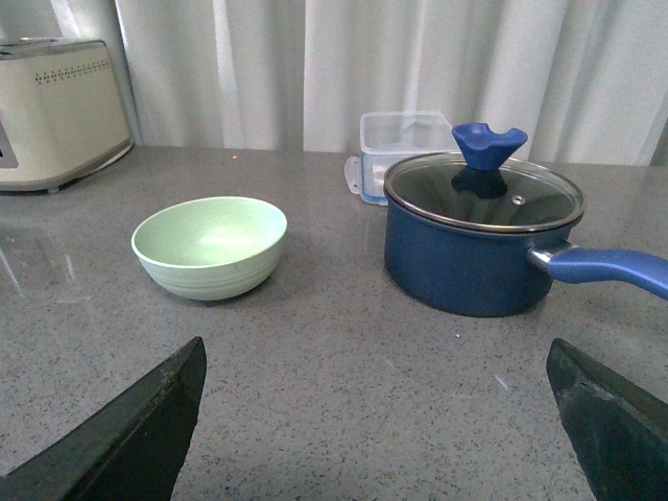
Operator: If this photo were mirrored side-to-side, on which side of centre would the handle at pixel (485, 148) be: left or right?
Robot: left
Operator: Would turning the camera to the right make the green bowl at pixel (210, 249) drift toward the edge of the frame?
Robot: yes
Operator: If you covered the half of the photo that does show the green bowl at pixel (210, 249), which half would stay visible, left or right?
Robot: right
